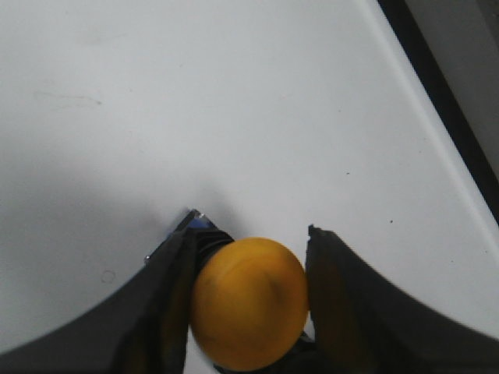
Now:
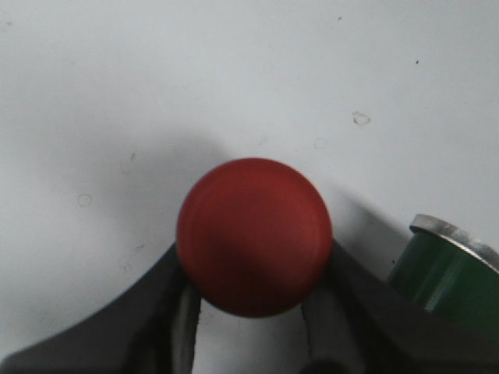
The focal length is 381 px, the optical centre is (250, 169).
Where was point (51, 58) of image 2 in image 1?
[130, 140]
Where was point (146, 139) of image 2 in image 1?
hidden
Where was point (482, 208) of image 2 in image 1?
hidden
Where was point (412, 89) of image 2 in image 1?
[386, 239]
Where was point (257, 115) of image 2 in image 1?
[275, 231]
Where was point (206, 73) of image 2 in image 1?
[247, 186]
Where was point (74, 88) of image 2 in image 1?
[140, 170]
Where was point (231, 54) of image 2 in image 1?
[270, 176]
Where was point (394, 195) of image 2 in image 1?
hidden
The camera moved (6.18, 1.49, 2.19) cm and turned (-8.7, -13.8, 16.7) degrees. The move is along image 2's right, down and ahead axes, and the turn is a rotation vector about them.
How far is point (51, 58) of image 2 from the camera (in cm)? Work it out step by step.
Same point in image 1: (130, 140)
Lens distortion: small
Corrected for the turn = (130, 140) rotated by (8.7, 13.8, -16.7) degrees = (212, 106)
Disparity in x = 212 - 51 = 161 px
Pixels from centre = 212 - 250 = -38 px
Depth = (focal length * move right - pixels from centre * move ahead) / disparity = (381 * 6.18 - (-38) * 2.19) / 161 = (2354.58 - (-83.22)) / 161 = 2437.8 / 161 = 15.1 cm
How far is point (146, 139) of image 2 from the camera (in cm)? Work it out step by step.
Same point in image 1: hidden, so can't triangulate
Depth by eye ≈ 16.2 cm
